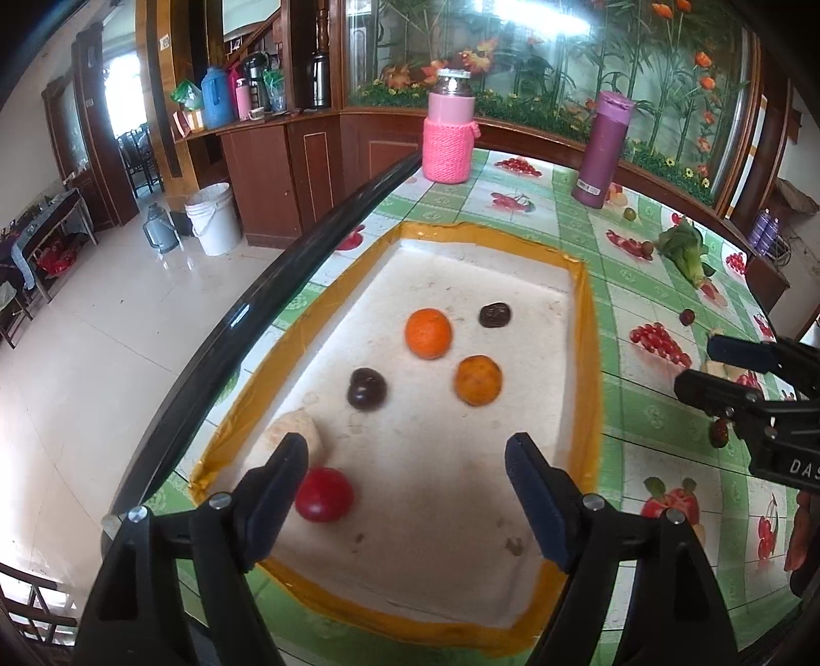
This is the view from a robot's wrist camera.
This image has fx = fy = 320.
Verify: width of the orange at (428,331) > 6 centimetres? No.
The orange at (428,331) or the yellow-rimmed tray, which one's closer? The yellow-rimmed tray.
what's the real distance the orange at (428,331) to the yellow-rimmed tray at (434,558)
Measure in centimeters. About 14.0 centimetres.
